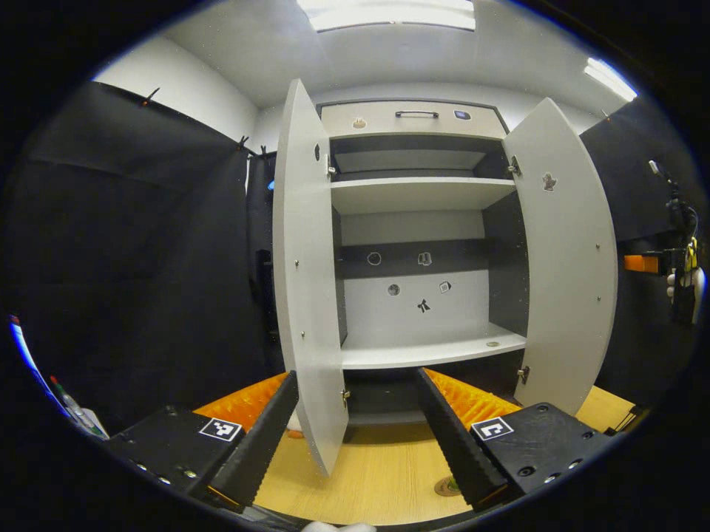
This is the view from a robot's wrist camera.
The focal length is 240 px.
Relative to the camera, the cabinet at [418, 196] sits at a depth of 56.3 centimeters.
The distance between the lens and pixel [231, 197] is 95.4 centimeters.
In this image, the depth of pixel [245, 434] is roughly 6.7 centimeters.
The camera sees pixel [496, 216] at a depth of 60.8 centimeters.
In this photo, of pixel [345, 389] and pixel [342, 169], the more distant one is pixel [342, 169].
